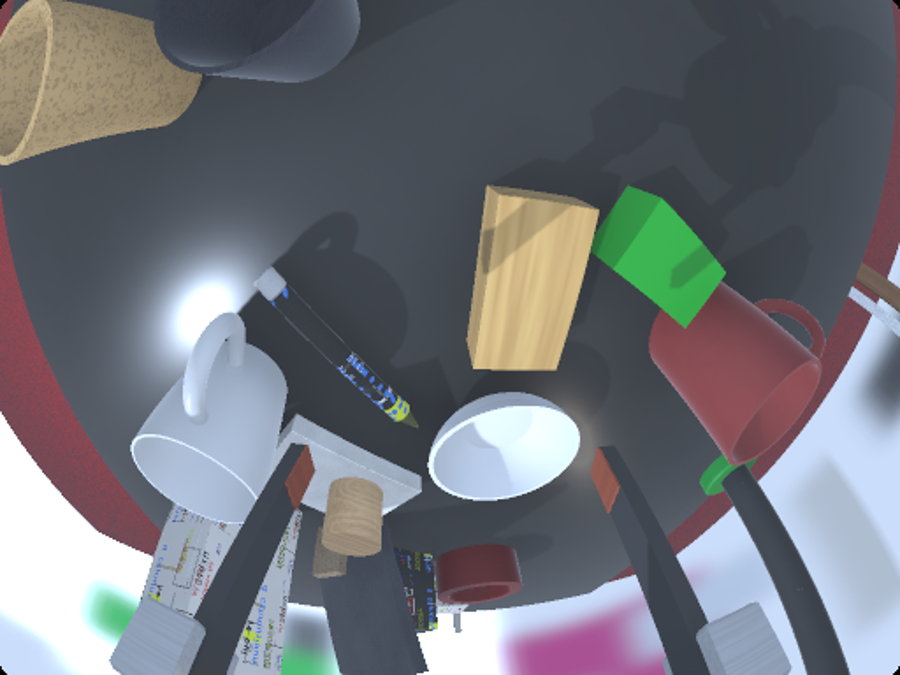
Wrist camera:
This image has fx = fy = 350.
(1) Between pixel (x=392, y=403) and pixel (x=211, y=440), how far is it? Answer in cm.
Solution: 10.3
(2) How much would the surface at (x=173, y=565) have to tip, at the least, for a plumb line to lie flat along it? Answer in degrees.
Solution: 0
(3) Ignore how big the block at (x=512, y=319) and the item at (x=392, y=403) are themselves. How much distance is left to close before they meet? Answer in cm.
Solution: 5.2
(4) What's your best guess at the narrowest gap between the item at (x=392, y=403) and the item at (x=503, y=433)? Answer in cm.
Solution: 1.5
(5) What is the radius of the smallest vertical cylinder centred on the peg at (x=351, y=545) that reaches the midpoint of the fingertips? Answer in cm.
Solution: 15.3
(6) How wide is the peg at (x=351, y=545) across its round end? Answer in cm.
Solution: 4.1
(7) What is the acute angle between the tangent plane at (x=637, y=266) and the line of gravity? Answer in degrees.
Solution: 90
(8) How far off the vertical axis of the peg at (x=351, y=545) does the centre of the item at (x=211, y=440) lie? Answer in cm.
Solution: 11.6
